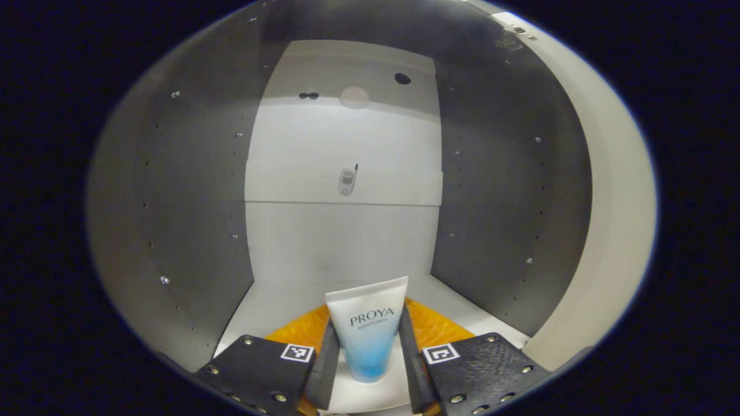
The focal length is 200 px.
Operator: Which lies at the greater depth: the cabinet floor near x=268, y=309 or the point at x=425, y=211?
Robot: point at x=425, y=211
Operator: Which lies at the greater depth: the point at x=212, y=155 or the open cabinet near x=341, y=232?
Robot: open cabinet near x=341, y=232
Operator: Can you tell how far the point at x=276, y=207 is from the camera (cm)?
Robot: 33.9
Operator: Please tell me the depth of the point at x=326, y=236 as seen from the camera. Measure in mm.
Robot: 375
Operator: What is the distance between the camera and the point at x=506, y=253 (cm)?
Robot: 25.1
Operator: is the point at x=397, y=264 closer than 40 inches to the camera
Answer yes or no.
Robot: Yes
